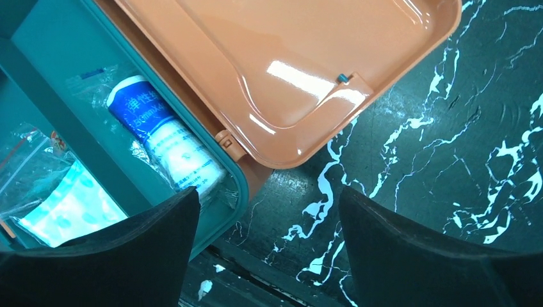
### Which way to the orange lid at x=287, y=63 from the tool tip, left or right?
right

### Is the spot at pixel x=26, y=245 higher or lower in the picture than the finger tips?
lower

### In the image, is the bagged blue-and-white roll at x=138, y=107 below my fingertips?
no

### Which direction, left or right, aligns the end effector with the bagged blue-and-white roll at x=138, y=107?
left

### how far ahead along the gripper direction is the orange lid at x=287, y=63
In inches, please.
roughly 4 inches

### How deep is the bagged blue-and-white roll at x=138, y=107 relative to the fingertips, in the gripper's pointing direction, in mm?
roughly 45 millimetres

